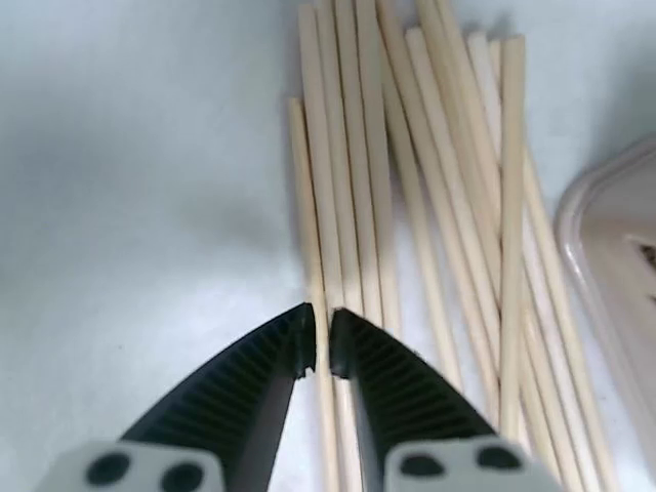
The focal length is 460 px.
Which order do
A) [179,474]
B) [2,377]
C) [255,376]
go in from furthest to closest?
[2,377], [255,376], [179,474]

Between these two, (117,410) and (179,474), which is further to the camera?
(117,410)

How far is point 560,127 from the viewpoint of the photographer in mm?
145

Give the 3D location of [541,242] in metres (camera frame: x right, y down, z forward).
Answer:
(0.066, -0.001, 0.150)

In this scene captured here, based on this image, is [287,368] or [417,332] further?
[417,332]

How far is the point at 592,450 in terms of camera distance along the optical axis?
0.544 ft

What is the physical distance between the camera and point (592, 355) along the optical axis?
16.3 cm

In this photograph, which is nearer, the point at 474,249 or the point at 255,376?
the point at 255,376

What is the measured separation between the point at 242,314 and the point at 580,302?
4.44 inches

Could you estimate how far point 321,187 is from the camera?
0.450ft

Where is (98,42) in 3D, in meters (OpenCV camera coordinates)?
(-0.063, -0.054, 0.122)

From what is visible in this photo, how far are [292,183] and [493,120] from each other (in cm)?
6.4

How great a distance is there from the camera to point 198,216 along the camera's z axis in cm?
13.5

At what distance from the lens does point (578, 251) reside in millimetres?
147

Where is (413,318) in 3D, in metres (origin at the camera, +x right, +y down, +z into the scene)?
(0.025, 0.023, 0.151)

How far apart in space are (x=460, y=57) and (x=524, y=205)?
0.163ft

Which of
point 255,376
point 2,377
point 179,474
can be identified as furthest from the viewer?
point 2,377

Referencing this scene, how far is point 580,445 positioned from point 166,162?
16.7cm

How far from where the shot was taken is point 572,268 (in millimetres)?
151

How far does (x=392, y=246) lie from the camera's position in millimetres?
143

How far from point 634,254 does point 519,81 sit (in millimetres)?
60

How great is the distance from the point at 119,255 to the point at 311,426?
81 millimetres

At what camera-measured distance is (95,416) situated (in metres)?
0.143
